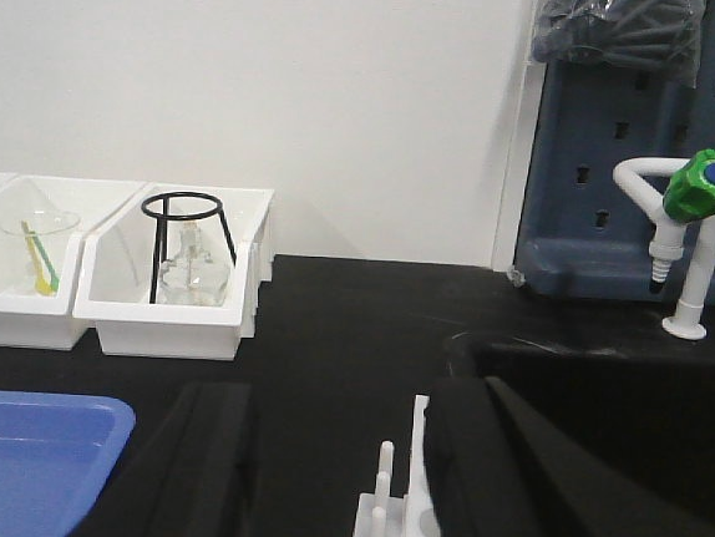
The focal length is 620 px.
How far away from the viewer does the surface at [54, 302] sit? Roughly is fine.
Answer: 560 mm, roughly.
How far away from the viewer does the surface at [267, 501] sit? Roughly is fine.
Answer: 444 mm, roughly.
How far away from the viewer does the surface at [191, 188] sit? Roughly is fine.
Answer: 765 mm, roughly.
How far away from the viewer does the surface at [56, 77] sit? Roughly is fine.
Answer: 757 mm, roughly.
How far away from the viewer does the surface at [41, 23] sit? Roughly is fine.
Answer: 732 mm, roughly.
